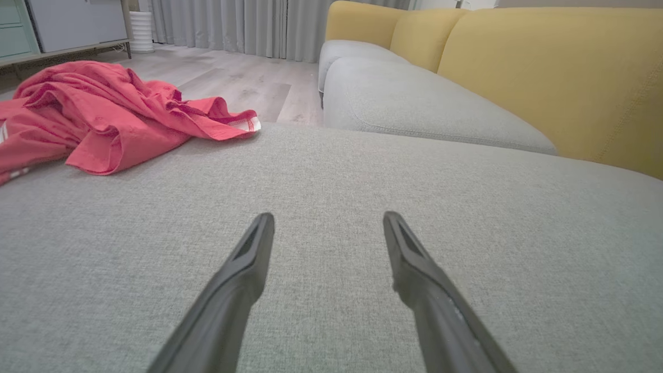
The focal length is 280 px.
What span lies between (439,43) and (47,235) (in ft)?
6.087

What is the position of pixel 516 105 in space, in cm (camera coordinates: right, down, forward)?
(62.6, -27.3, 93.1)

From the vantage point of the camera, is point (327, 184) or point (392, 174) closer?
point (327, 184)

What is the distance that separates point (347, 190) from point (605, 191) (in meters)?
0.358

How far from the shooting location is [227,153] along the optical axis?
30.8 cm

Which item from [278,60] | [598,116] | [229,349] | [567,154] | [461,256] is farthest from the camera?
[278,60]

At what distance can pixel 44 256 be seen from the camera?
169 millimetres

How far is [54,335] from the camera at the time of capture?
133 millimetres

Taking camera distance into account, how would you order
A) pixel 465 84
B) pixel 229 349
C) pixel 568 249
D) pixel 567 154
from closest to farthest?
pixel 229 349, pixel 568 249, pixel 567 154, pixel 465 84

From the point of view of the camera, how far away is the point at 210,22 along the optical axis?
10.908 feet

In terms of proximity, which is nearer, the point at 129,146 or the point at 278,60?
the point at 129,146

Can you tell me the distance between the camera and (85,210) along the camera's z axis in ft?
0.679

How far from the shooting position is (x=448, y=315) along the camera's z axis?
63 mm

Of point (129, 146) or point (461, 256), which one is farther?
point (129, 146)

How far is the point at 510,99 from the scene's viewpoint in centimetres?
96.3

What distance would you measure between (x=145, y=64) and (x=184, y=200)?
2742mm

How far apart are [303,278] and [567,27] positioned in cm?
106.0

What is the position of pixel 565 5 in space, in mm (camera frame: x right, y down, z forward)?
(997, -774, 1147)

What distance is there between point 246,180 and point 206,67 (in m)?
2.682

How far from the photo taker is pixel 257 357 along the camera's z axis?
0.140m

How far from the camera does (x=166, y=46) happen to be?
3.228 m

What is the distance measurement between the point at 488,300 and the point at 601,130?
0.751 metres

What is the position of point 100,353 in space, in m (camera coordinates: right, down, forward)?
(-0.120, 0.087, 0.131)
